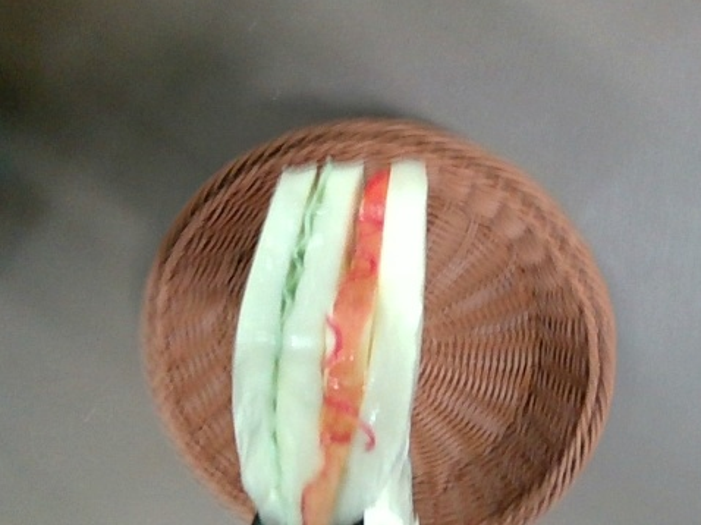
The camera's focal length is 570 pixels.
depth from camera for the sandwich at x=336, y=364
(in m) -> 0.143
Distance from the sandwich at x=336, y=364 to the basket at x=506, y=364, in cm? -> 25.5
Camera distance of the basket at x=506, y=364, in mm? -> 370
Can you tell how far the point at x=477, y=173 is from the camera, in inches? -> 12.0
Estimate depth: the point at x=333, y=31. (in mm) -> 357
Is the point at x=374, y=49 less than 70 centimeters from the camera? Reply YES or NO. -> YES.
